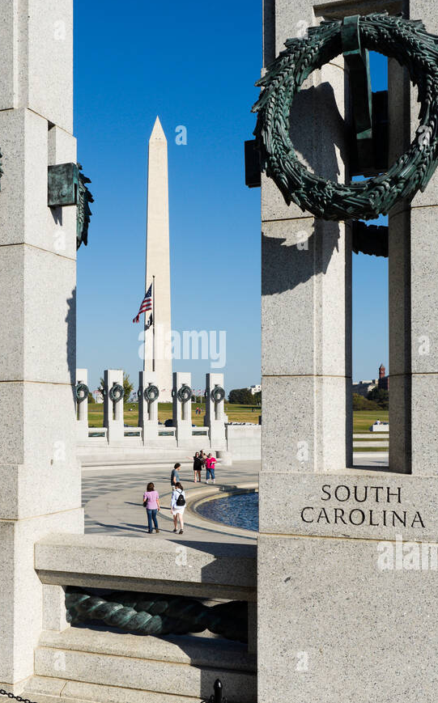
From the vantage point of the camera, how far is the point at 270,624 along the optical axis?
635 centimetres

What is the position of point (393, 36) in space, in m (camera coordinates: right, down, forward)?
(1.36, -2.46, 6.09)

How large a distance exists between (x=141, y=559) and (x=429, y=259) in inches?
147

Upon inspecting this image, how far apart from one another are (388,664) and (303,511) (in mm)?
1374

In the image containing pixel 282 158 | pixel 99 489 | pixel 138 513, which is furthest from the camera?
pixel 99 489

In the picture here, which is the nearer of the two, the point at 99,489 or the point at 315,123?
the point at 315,123

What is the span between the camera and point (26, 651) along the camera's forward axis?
723cm

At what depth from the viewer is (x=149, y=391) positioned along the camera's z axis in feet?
138

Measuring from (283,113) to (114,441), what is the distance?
35.3 metres

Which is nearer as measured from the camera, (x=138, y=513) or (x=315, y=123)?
(x=315, y=123)

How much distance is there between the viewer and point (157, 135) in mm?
59064

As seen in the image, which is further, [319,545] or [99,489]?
[99,489]

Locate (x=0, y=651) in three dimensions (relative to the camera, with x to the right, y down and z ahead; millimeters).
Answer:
(-2125, 2923, 7120)

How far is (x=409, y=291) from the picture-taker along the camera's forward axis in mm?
6477

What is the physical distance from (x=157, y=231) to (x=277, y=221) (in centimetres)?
5491

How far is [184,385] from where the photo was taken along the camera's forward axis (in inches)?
1695

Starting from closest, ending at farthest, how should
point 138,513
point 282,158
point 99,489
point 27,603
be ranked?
1. point 282,158
2. point 27,603
3. point 138,513
4. point 99,489

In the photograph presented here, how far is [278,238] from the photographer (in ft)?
22.3

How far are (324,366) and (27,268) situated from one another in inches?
125

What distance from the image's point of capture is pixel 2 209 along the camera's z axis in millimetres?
7637

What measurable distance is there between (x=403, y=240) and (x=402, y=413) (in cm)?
153

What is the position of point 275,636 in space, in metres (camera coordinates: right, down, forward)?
(0.48, 2.42, 6.33)

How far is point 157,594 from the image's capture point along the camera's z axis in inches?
282
